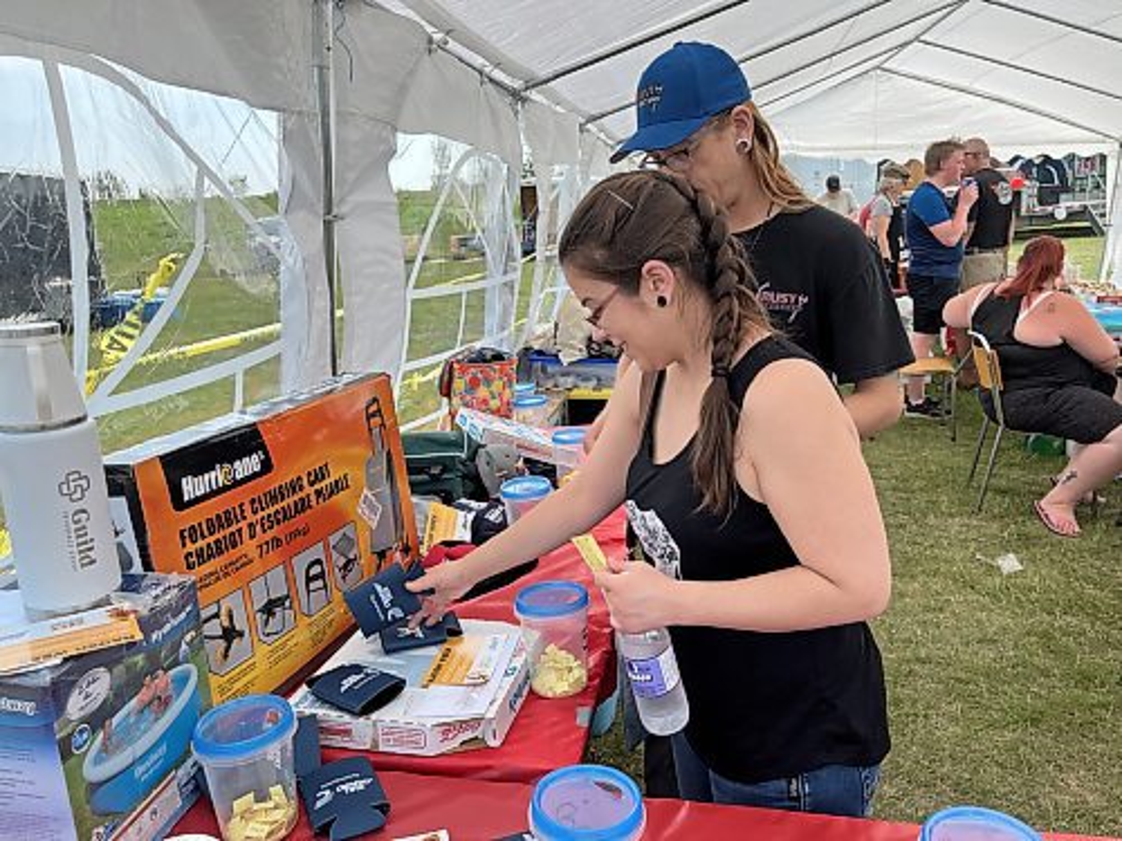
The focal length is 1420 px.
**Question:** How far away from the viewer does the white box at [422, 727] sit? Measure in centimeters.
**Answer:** 172

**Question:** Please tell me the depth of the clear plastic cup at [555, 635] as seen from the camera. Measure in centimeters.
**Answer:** 193

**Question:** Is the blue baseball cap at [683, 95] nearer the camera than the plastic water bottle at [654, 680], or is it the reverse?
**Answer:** plastic water bottle

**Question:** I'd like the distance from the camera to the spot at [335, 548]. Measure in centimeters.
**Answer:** 204

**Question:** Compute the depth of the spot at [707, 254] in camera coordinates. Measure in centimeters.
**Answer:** 163

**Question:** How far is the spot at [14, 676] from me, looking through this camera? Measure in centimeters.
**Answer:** 144

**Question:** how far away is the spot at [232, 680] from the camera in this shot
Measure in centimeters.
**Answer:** 179

